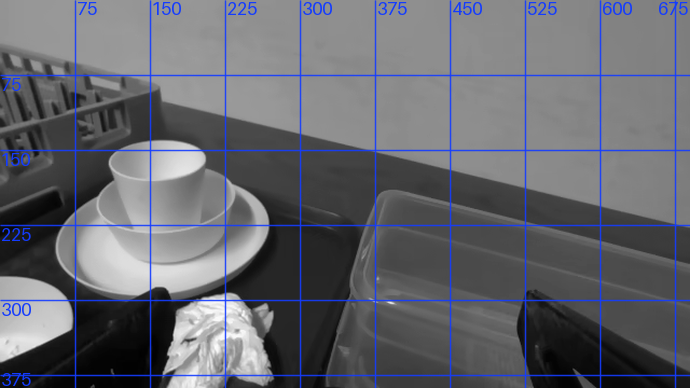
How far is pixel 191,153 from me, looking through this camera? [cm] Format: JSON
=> {"answer_cm": 32.0}
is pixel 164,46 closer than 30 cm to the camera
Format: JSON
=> {"answer": false}
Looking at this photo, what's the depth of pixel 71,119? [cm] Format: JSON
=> {"answer_cm": 34.1}
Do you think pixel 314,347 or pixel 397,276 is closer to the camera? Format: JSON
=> {"answer": "pixel 314,347"}
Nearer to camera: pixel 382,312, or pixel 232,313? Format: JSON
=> {"answer": "pixel 382,312"}
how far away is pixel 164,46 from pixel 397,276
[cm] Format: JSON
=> {"answer_cm": 58.2}
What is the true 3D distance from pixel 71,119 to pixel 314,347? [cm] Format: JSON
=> {"answer_cm": 32.0}
